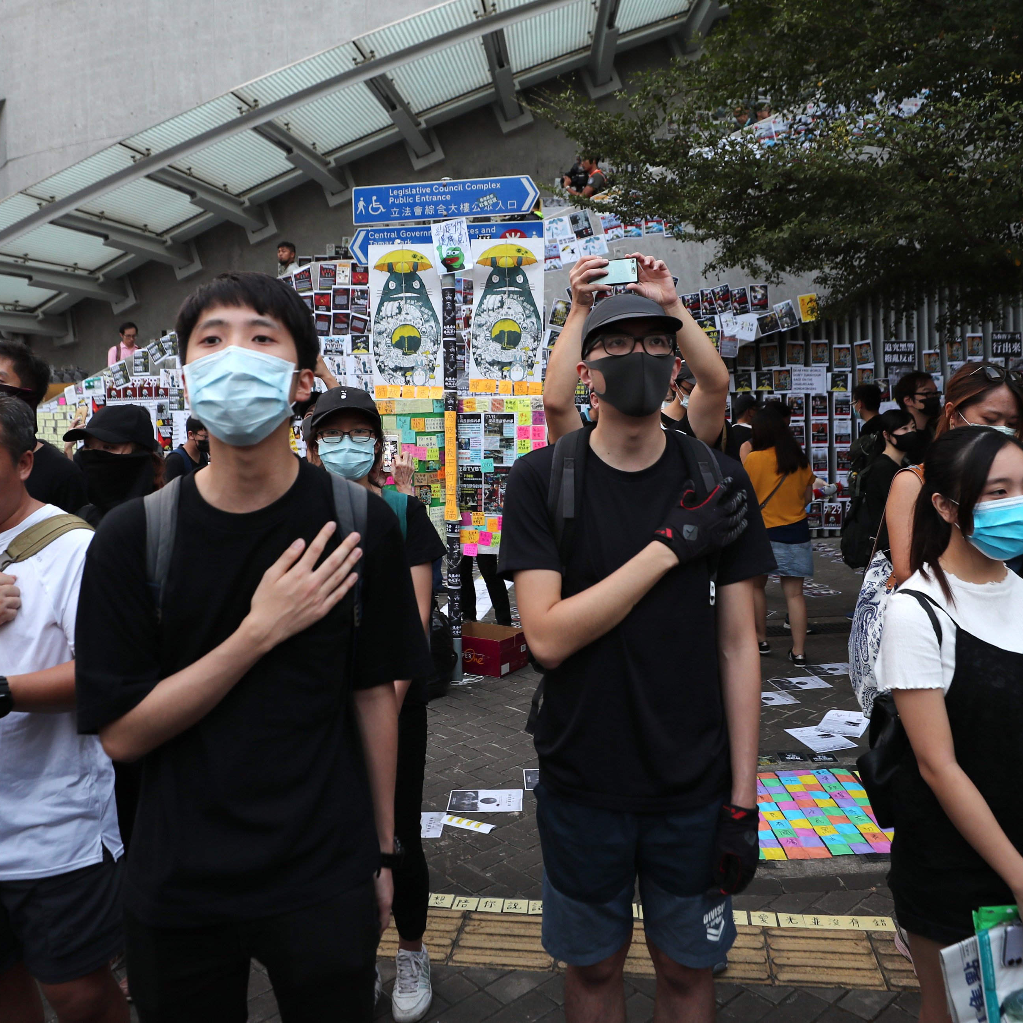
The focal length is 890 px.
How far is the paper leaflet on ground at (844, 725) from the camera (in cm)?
540.6
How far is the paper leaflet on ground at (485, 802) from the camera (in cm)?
453.9
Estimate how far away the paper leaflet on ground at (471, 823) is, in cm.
429.3
